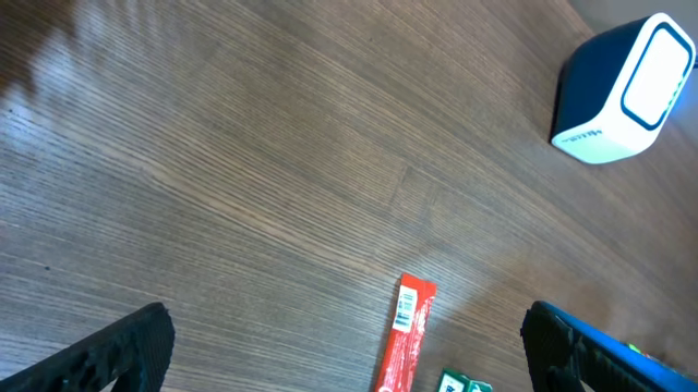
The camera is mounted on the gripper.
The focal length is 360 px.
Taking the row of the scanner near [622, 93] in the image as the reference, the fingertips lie below it.
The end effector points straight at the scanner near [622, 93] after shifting 24.7 cm to the right and 1.7 cm up.
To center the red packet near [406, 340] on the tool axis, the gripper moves 4.4 cm to the right and 14.8 cm down.
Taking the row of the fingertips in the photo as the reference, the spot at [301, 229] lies above it.
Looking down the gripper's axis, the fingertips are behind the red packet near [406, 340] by 12.6 cm.
